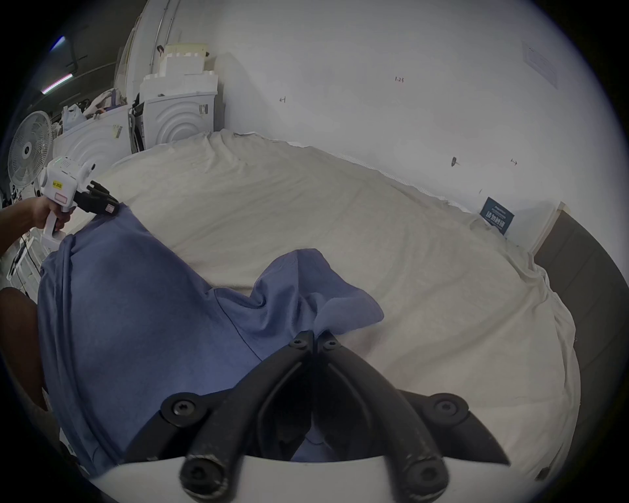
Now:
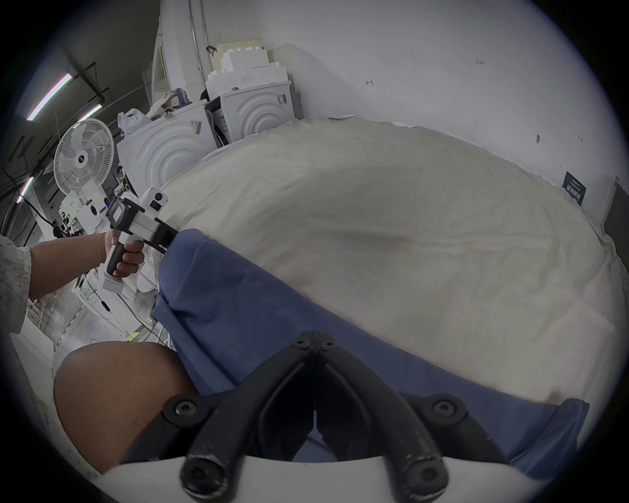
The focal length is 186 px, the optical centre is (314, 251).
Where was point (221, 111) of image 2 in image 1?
[142, 117]
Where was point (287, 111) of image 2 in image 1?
[206, 122]
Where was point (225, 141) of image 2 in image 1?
[141, 148]
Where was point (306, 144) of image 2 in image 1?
[174, 164]
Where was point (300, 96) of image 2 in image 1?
[225, 107]
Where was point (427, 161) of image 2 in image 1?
[252, 184]
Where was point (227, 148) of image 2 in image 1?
[133, 157]
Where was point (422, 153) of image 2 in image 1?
[260, 175]
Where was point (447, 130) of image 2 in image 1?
[347, 152]
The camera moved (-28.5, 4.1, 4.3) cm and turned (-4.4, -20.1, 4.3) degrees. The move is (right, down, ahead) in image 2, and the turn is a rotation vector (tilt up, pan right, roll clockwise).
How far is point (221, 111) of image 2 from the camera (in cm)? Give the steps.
In image 1: (142, 117)
Lens distortion: too large to triangulate
Depth ≈ 82.0 cm
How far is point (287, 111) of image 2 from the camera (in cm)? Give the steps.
In image 1: (206, 122)
Lens distortion: too large to triangulate
Depth ≈ 110.9 cm
